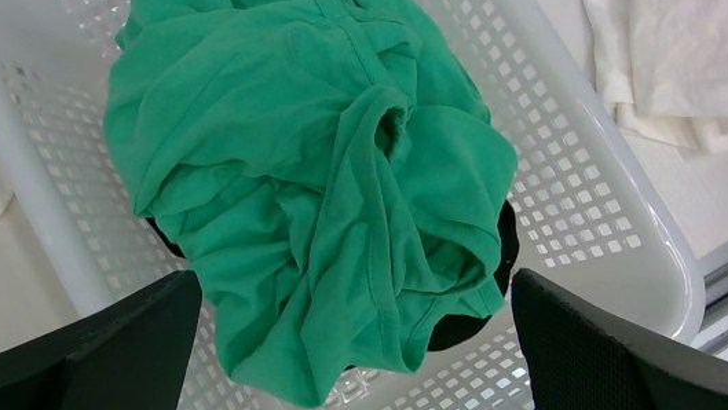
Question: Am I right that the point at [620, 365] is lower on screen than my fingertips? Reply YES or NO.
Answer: YES.

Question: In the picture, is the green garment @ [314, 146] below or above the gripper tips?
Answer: The green garment @ [314, 146] appears above the gripper tips in the picture.

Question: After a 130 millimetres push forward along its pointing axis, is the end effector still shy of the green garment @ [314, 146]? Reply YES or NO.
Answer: NO

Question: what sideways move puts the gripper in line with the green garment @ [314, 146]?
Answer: From here, 0.016 metres left.

